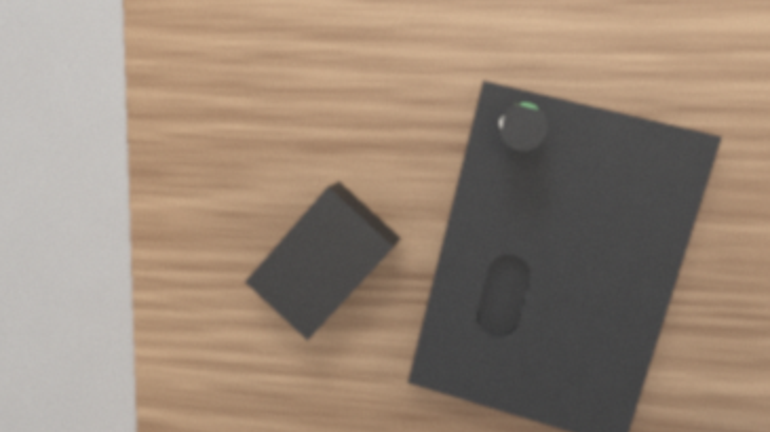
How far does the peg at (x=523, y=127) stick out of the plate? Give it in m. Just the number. 0.03
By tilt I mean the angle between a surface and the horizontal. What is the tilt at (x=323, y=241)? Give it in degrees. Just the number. 0
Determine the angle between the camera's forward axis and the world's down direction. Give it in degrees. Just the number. 15
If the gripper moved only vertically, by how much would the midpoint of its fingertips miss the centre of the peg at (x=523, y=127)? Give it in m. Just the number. 0.04
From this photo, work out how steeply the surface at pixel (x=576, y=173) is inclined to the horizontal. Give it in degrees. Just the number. 0
